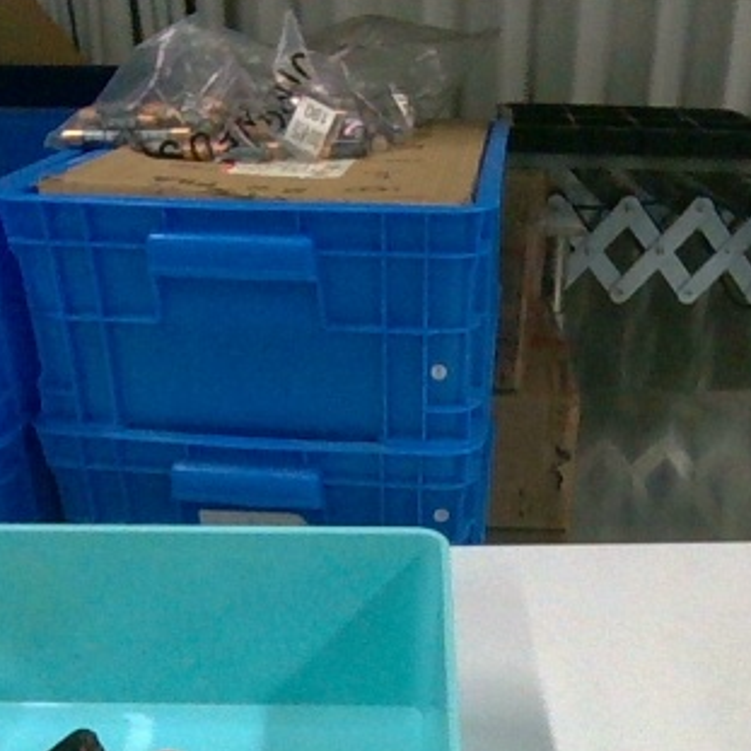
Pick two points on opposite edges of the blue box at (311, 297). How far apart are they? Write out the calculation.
True span ≈ 30.6 cm
Opposite edges: (36, 321), (495, 282)
Apparent span = √((495 − 36)² + (321 − 282)²) = 461 px
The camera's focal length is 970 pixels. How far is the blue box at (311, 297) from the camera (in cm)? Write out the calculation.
Distance = focal length × true span / apparent span = 970 × 30.6 / 461 = 64.4 cm
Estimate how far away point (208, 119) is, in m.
0.783
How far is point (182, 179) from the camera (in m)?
0.710
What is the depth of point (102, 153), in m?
0.763
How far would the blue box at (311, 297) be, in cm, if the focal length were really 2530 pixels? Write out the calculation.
Distance = focal length × true span / apparent span = 2530 × 30.6 / 461 = 167.9 cm
